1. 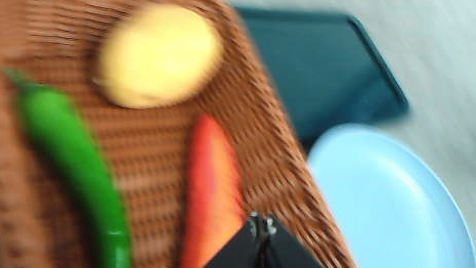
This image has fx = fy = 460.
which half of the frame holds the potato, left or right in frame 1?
left
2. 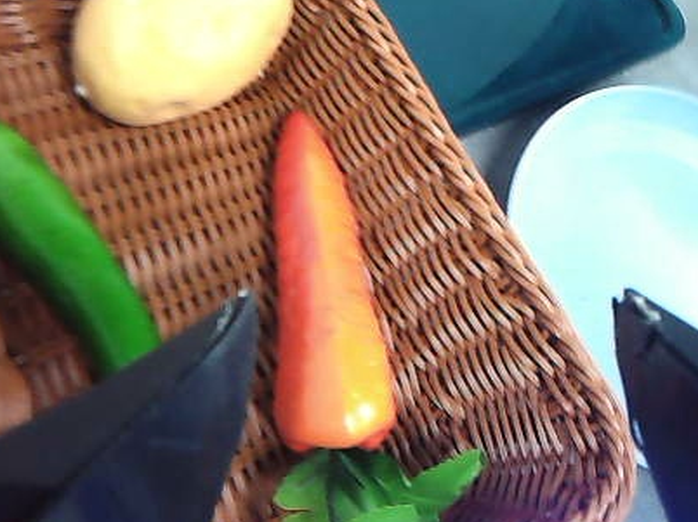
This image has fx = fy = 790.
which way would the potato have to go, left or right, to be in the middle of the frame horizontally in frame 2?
right
